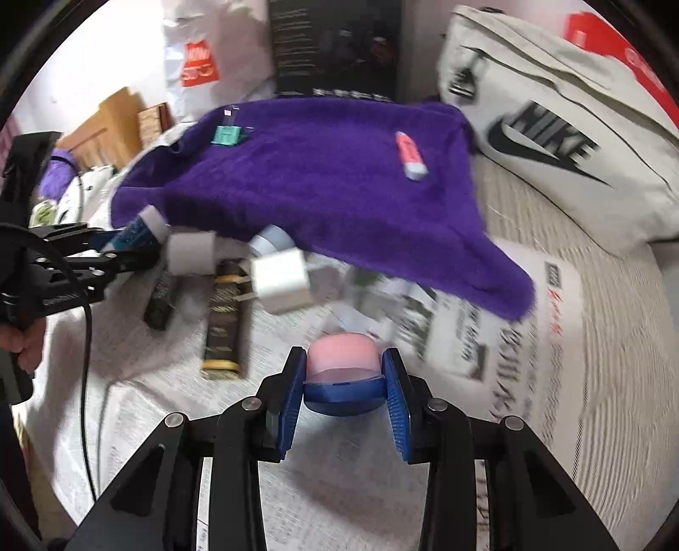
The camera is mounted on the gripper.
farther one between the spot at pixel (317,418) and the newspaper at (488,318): The newspaper at (488,318).
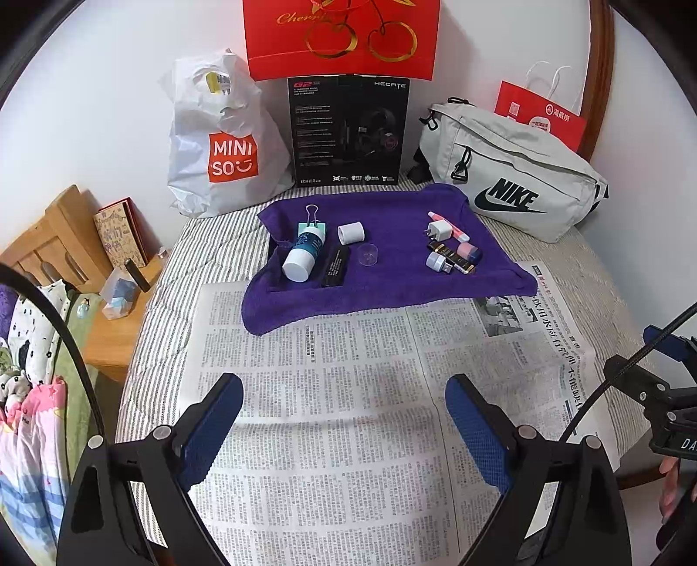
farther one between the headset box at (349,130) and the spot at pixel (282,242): The headset box at (349,130).
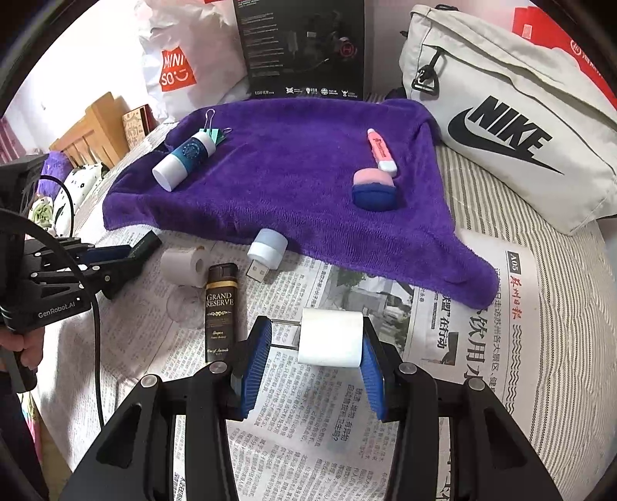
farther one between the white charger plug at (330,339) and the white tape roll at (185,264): The white tape roll.
